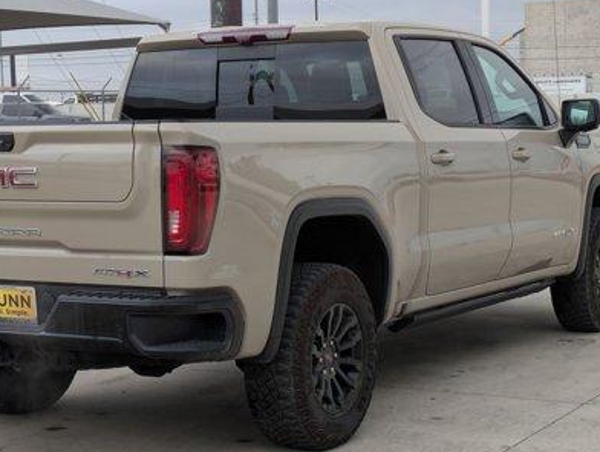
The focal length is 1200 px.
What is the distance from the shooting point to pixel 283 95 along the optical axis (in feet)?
20.6

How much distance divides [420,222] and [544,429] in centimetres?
115

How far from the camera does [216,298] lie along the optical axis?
467 centimetres

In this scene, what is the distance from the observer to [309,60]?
20.4 ft

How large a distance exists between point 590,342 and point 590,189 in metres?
0.99

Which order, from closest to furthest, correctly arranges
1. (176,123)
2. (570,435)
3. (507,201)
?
(176,123) → (570,435) → (507,201)

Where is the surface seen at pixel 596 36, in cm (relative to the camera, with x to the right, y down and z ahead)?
(1789, -1148, 7359)

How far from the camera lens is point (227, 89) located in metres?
6.43

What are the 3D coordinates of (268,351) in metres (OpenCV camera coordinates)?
(-0.13, 0.52, 5.00)

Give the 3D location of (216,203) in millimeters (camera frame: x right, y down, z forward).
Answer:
(-324, -89, 4639)

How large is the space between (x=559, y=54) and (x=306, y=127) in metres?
71.4

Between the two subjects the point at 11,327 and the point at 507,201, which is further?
the point at 507,201

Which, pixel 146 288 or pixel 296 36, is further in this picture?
pixel 296 36

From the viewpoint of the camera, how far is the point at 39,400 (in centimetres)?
622

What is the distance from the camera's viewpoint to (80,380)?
7.03 m

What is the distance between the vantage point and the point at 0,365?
5.48 m

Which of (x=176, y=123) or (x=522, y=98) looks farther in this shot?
(x=522, y=98)

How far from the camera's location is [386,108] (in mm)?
5970

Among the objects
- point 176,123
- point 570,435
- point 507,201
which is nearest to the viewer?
point 176,123

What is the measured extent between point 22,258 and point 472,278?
8.66ft

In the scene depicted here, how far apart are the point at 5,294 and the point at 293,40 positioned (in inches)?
85.5

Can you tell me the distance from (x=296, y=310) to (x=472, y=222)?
165 cm

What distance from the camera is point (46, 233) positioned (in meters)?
4.84
